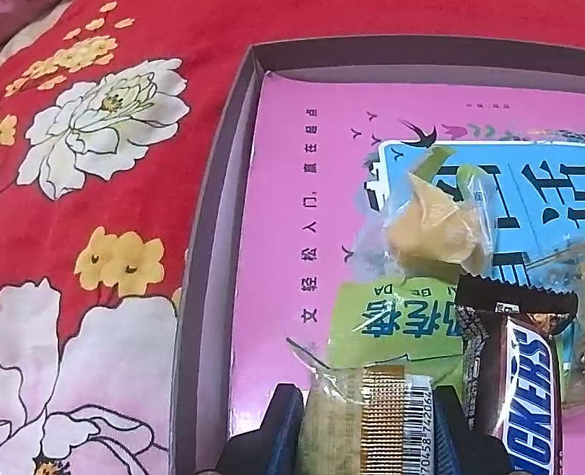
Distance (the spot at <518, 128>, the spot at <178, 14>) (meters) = 0.27
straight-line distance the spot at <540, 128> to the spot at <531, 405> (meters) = 0.16
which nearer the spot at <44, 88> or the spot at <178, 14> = spot at <44, 88>
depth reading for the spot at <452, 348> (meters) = 0.13
